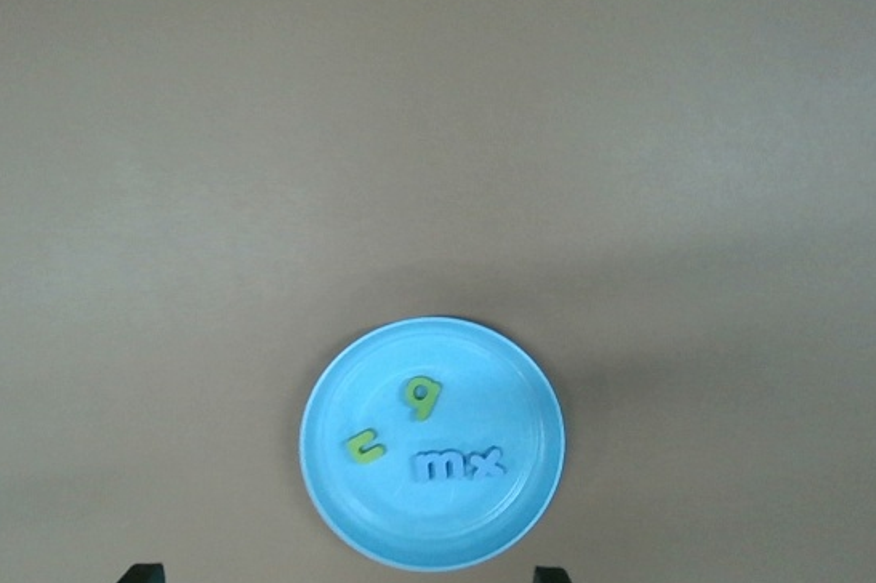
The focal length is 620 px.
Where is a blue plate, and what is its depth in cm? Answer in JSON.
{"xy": [434, 425], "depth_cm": 49.0}
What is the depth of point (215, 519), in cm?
51.1
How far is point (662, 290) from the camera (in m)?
0.475
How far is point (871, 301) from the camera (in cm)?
47.5
